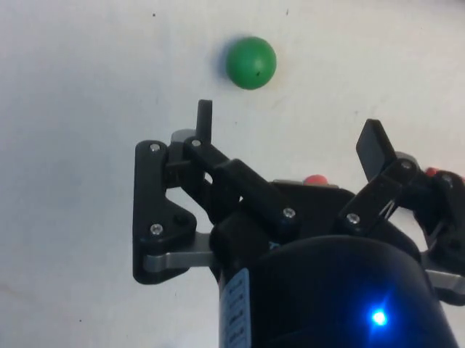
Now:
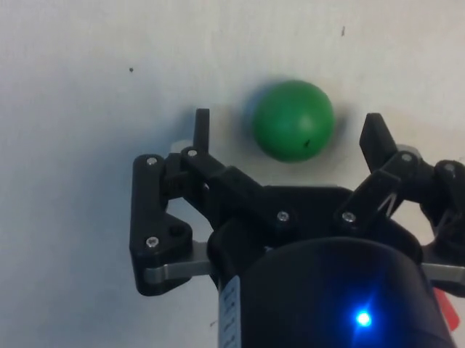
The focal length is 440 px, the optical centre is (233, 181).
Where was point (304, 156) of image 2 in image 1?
[256, 82]
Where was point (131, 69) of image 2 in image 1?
[153, 15]
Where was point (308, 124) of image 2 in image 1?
[260, 60]
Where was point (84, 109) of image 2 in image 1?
[119, 37]
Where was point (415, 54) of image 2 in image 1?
[330, 31]
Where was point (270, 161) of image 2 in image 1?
[235, 92]
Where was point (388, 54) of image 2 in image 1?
[313, 29]
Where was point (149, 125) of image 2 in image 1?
[159, 55]
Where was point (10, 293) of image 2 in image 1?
[37, 172]
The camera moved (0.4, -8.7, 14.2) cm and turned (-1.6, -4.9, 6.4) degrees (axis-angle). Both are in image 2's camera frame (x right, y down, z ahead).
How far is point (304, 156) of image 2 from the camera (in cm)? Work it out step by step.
Same point in image 1: (256, 82)
Lens distortion: small
Corrected for the turn = (256, 82) rotated by (1.6, 4.9, -6.4) degrees = (282, 64)
Disparity in y = 64 - 156 = -92 px
Pixels from centre = 64 - 181 = -117 px
Depth = (focal length × move down - pixels from centre × move ahead) / disparity = (440 × (-8.7) - (-117) × 14.2) / (-92) = (-3828 - (-1661.4)) / (-92) = -2166.6 / (-92) = 23.6 cm
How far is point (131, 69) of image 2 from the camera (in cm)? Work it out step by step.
Same point in image 1: (153, 15)
Lens distortion: small
Corrected for the turn = (153, 15) rotated by (1.6, 4.9, -6.4) degrees = (172, 11)
Disparity in y = 11 - 69 = -58 px
Pixels from centre = 11 - 181 = -170 px
Depth = (focal length × move down - pixels from centre × move ahead) / disparity = (440 × (-8.7) - (-170) × 14.2) / (-58) = (-3828 - (-2414)) / (-58) = -1414 / (-58) = 24.4 cm
